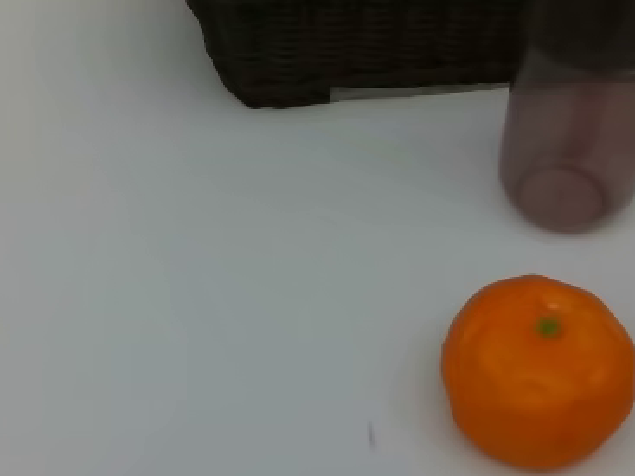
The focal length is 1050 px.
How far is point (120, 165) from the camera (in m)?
0.528
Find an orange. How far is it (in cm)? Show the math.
Location: (540, 374)
Opposite edges: (466, 303), (603, 440)
Size in pixels = sqrt((603 - 466)^2 + (440 - 303)^2) = 194 px
Real size ≈ 7.4 cm
Depth = focal length * real size / size in pixels = 1050 * 7.4 / 194 = 40.1 cm
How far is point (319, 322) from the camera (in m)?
0.470
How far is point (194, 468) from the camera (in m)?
0.428
